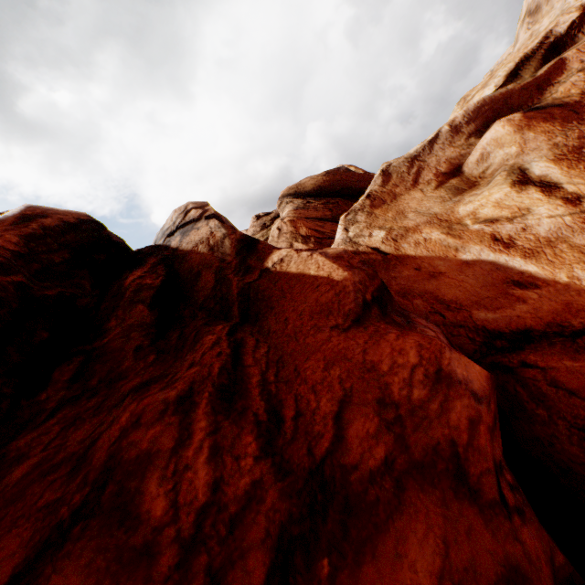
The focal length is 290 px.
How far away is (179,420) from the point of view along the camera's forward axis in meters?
2.74

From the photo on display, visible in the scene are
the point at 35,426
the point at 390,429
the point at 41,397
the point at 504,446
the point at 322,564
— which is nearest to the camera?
the point at 322,564

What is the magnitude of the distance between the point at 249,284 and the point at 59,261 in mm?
3206

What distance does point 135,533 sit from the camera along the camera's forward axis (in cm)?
213

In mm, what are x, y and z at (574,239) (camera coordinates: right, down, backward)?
(5204, -987, -5398)

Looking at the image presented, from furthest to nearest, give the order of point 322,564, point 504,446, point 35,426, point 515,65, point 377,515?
point 515,65
point 504,446
point 35,426
point 377,515
point 322,564

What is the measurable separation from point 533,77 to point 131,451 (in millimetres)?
10642

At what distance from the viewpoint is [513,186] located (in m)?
6.37

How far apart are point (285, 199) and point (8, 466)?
1477 cm

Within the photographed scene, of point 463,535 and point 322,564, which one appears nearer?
point 322,564

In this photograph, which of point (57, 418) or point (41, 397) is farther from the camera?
point (41, 397)

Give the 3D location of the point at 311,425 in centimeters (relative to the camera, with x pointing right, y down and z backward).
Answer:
(18, 131, -289)

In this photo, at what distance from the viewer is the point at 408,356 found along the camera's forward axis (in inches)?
126

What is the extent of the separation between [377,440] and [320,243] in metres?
9.01

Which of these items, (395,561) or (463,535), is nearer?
(395,561)

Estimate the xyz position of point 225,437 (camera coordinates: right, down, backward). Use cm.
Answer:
(-61, 132, -267)

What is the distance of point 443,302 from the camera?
6.15 m

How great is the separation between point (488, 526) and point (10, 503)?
395 cm

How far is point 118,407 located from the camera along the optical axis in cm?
301

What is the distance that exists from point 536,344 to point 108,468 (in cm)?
631

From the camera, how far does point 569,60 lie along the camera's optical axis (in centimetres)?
655

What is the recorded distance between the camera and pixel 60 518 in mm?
2104

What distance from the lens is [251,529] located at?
218 centimetres
